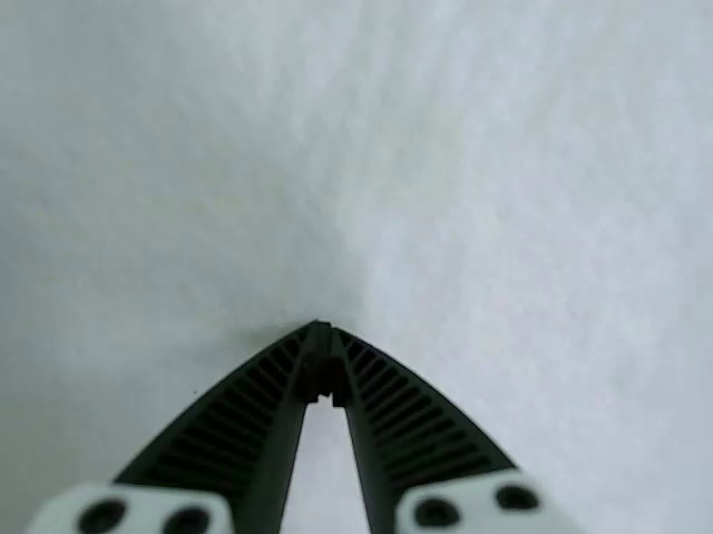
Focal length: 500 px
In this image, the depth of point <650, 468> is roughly 14 cm.
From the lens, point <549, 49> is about 11 cm away.
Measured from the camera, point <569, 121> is 12 cm away.
